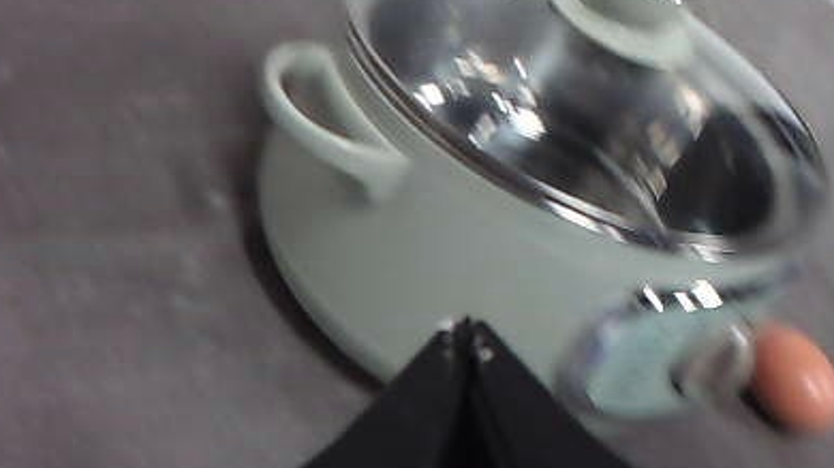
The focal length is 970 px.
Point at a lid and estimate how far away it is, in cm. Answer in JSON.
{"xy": [522, 88], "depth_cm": 49.9}
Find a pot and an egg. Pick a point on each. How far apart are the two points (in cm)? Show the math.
Pot: pixel (561, 63), depth ≈ 44.2 cm
Egg: pixel (798, 387), depth ≈ 49.7 cm
Difference in the image plane ≈ 20.4 cm
Depth difference = 49.7 - 44.2 = 5.5 cm
Distance = sqrt(difference in the image plane^2 + depth difference^2) = sqrt(20.4^2 + 5.5^2) = 21.1 cm
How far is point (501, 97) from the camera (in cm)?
52.2
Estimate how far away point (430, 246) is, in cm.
36.6
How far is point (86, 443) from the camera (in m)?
0.358
